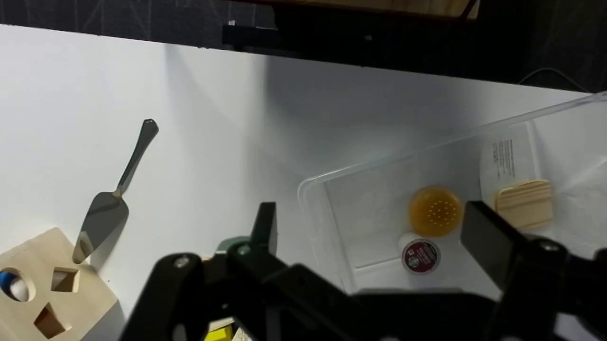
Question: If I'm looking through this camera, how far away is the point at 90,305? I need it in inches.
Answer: About 18.5 inches.

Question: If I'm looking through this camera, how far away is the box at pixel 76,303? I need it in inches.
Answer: About 17.9 inches.

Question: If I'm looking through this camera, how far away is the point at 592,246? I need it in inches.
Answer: About 19.0 inches.

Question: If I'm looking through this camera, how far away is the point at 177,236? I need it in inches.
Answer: About 19.5 inches.

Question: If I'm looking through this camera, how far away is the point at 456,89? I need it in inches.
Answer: About 17.7 inches.

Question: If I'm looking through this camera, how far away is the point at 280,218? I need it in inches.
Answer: About 19.1 inches.

